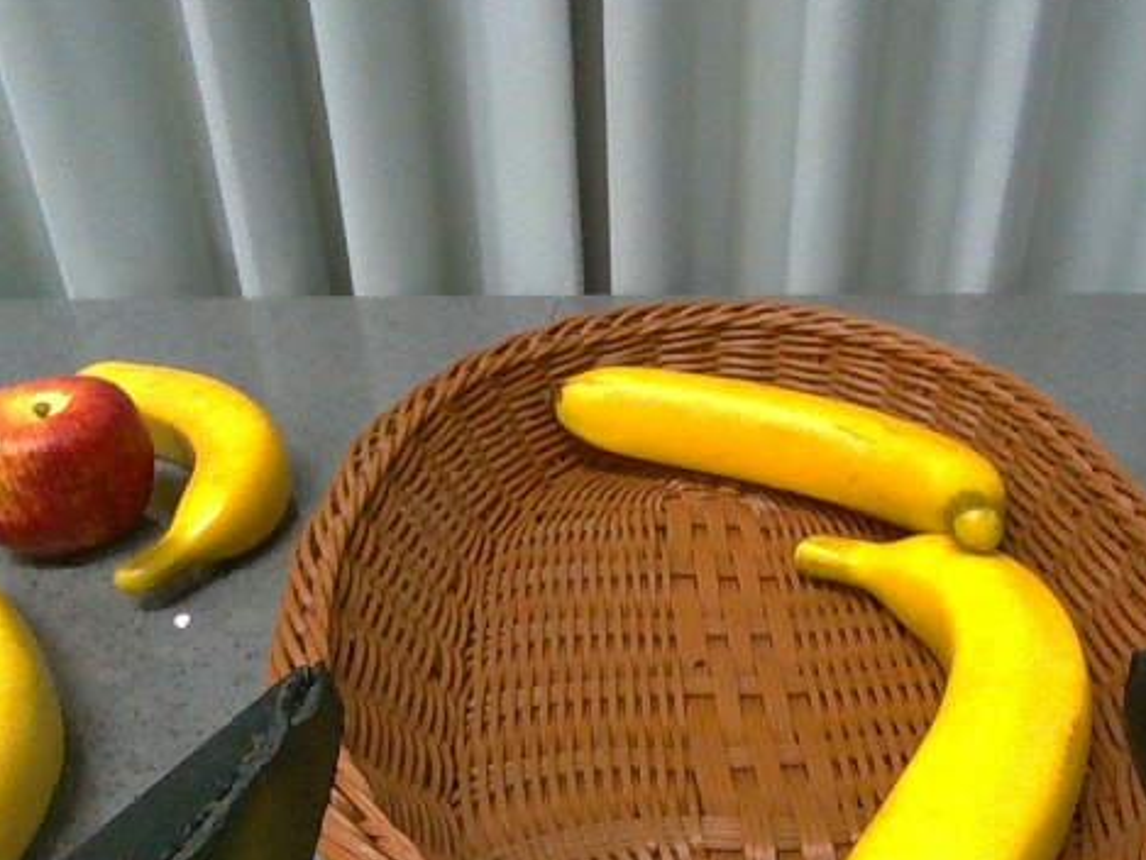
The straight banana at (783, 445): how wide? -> Best guess: 3.9 centimeters.
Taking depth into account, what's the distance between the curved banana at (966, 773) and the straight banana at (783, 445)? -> Roughly 17.2 centimeters.
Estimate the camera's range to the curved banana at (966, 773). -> Somewhere near 22.8 centimeters.
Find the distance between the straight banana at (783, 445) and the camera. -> About 38.0 centimeters.
